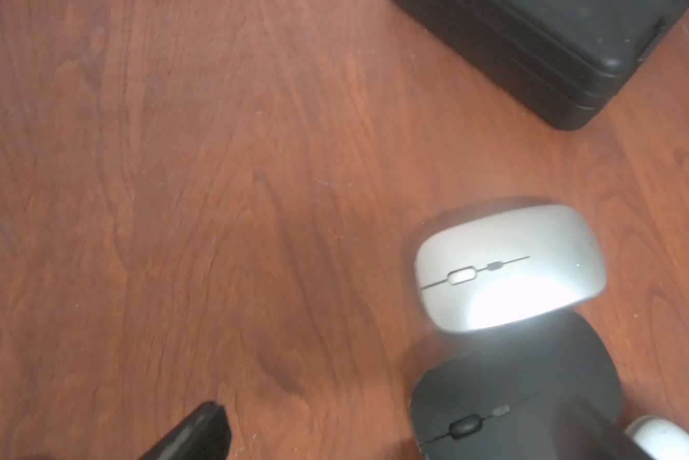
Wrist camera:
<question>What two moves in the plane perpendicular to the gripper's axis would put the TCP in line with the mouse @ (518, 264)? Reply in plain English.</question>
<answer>You'd move 67 millimeters to the right and 22 millimeters down.</answer>
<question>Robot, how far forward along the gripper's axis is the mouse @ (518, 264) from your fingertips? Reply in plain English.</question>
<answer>94 millimeters ahead.</answer>
